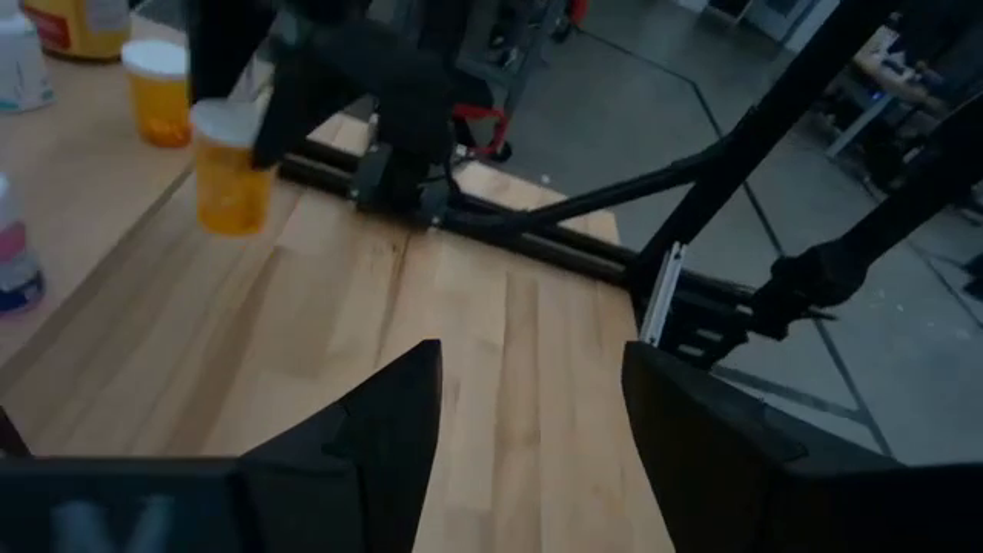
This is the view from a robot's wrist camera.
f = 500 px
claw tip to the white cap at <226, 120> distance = 0.234 m
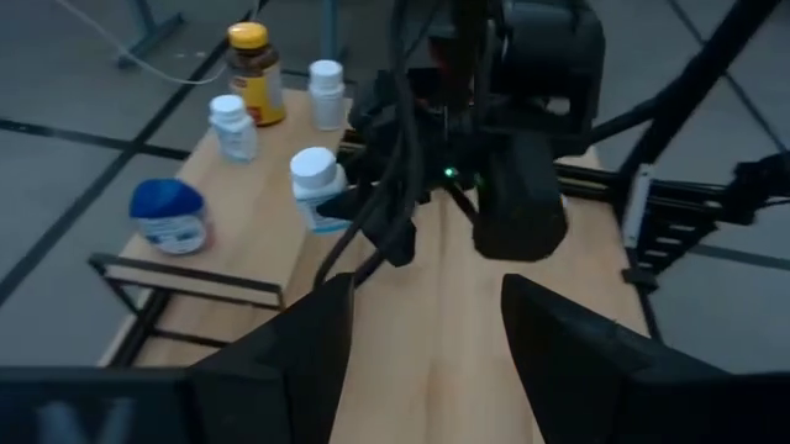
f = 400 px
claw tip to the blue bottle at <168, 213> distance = 0.379 m
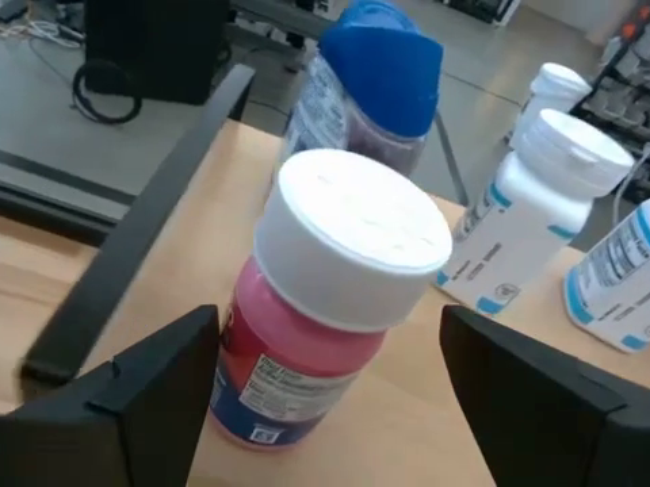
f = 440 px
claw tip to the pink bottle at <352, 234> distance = 0.034 m
